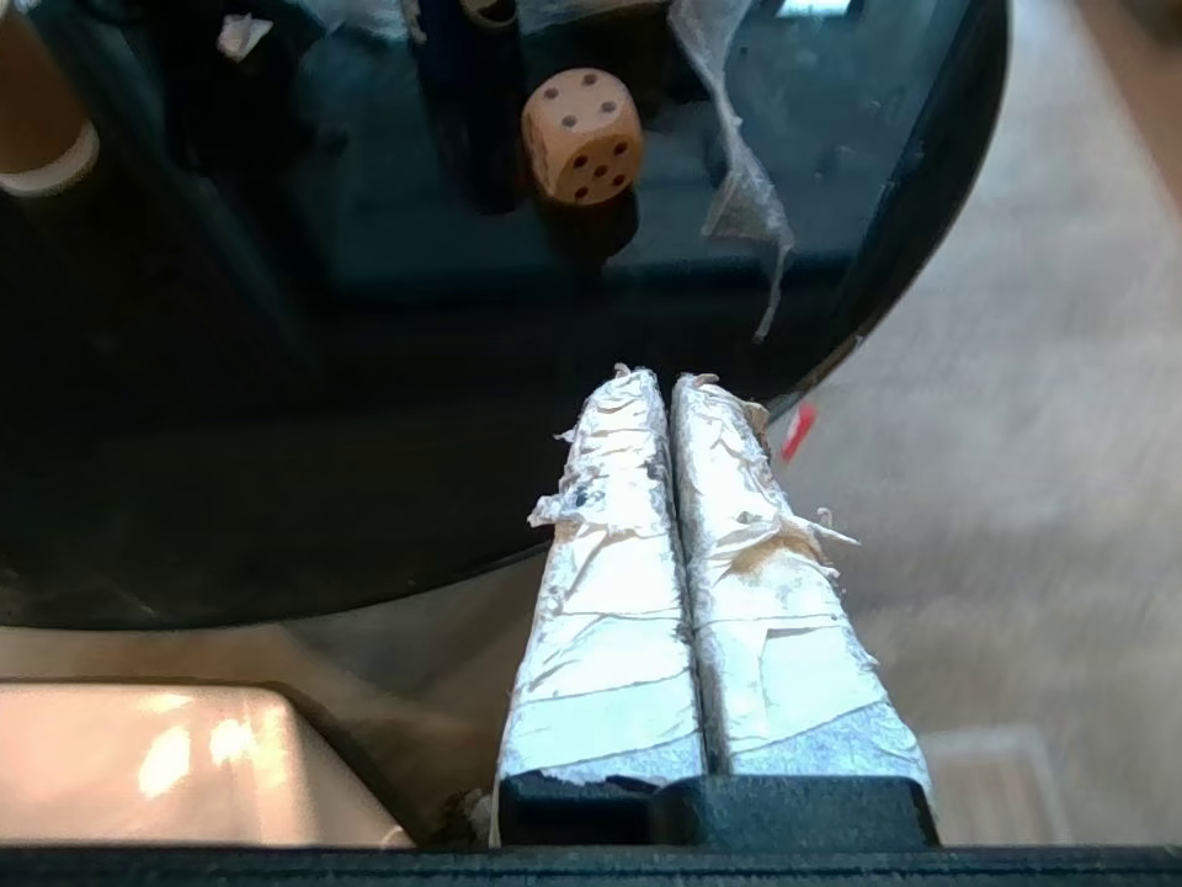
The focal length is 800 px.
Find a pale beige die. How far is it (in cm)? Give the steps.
Location: (579, 112)
Edges: (566, 72), (601, 201)
Size in pixels = √((601 - 566)² + (201 - 72)²) = 134 px
Actual size ≈ 6.8 cm
Distance from the camera = focal length · actual size / size in pixels = 800 · 6.8 / 134 = 40.6 cm
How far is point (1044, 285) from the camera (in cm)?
94.2
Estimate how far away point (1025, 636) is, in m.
0.767
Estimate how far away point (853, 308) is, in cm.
41.0
